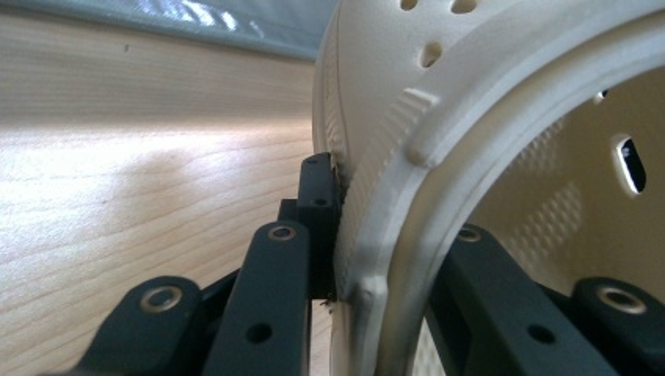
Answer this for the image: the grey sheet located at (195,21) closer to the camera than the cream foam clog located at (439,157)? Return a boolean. False
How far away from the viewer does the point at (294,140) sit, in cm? About 24.8 cm.
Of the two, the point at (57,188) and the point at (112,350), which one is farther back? The point at (57,188).
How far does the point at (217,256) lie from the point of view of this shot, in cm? About 17.5 cm.
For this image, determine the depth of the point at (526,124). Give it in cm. About 6.3 cm.
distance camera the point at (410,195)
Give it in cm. About 6.6 cm.
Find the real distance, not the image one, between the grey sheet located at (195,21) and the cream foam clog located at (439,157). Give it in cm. About 21.0 cm.
